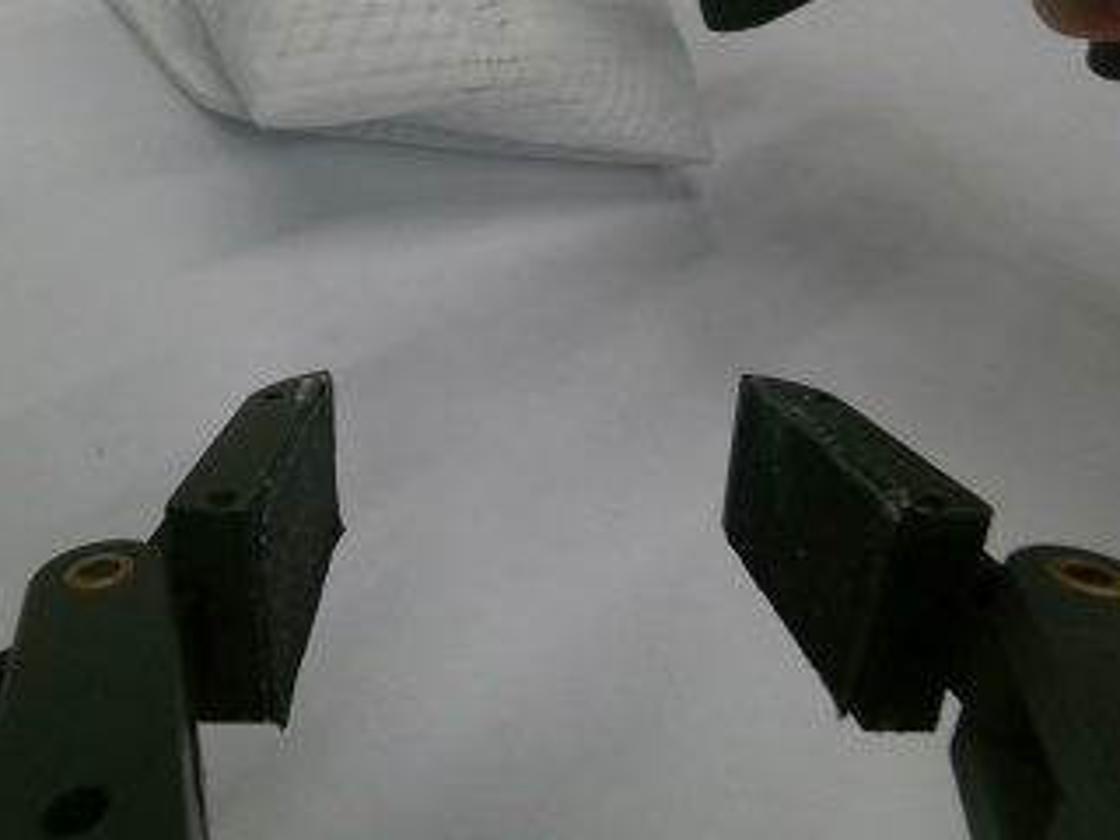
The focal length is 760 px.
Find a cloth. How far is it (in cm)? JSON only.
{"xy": [453, 68], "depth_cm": 17.5}
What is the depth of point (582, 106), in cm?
19.8
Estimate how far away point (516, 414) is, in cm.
18.7
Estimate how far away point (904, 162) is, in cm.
29.4
